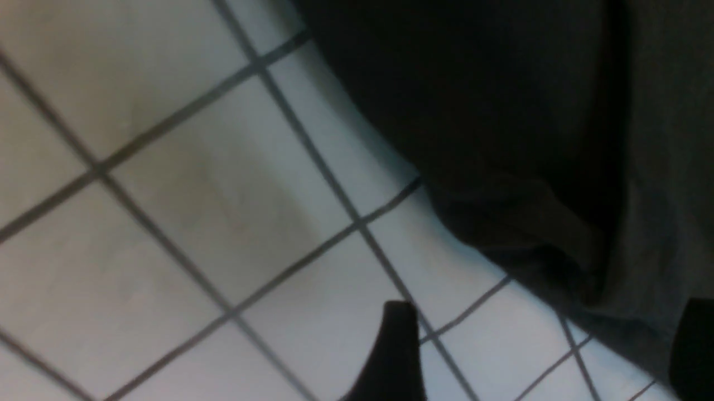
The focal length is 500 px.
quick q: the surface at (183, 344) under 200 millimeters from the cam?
yes
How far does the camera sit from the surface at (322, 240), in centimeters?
It's 14.2 centimeters away.
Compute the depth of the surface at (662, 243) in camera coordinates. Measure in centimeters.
It's 17.0 centimeters away.
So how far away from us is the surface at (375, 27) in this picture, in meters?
Looks like 0.124 meters.
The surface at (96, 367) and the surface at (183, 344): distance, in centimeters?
I get 2.2 centimeters.
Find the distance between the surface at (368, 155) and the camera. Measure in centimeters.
Estimated at 13.8 centimeters.
